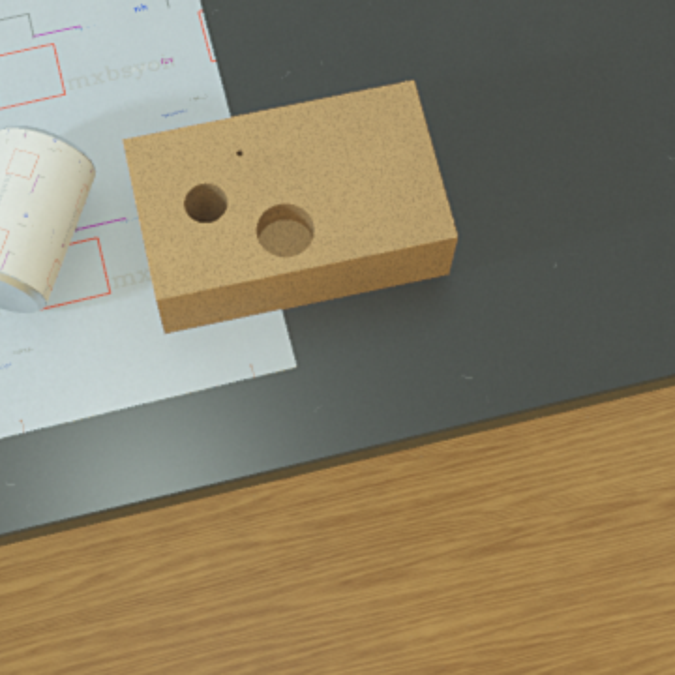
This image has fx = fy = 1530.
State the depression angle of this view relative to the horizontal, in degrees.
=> approx. 71°
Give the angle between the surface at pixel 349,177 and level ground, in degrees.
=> approx. 0°
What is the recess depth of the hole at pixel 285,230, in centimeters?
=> approx. 3 cm
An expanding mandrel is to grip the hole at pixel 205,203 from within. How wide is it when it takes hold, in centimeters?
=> approx. 3 cm
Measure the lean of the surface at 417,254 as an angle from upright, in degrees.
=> approx. 1°
